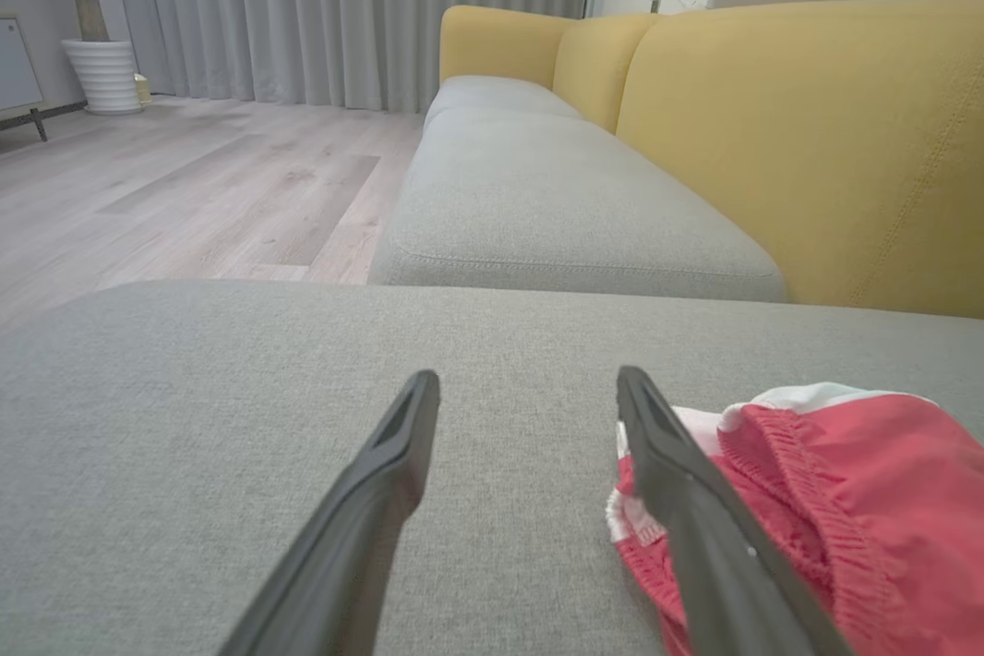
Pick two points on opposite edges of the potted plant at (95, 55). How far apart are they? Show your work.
True size ≈ 32.1 cm
Opposite edges: (72, 64), (130, 42)
Size in the image = √((130 - 72)² + (64 - 42)²) = 62 px
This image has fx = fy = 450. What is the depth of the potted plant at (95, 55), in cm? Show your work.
Distance = focal length · true size / size in the image = 450 · 32.1 / 62 = 233.0 cm
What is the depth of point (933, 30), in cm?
48.5
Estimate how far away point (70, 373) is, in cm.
25.5
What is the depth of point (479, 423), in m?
0.241
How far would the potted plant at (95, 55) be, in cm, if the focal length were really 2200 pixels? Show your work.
Distance = focal length · true size / size in the image = 2200 · 32.1 / 62 = 1139.0 cm
